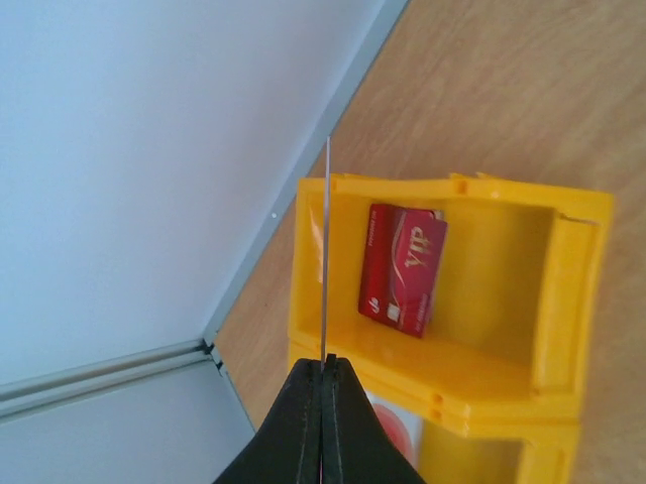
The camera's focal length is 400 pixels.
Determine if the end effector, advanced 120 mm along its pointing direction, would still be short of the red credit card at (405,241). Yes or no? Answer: yes
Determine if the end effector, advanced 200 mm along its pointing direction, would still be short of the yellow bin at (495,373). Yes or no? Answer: no
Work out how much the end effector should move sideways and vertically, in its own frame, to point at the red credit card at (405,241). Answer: right 58 mm, then down 53 mm
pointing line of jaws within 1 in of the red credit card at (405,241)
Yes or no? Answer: no
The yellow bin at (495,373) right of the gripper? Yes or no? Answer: yes
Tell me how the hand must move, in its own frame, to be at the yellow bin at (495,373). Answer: right 101 mm, then down 100 mm, then forward 103 mm
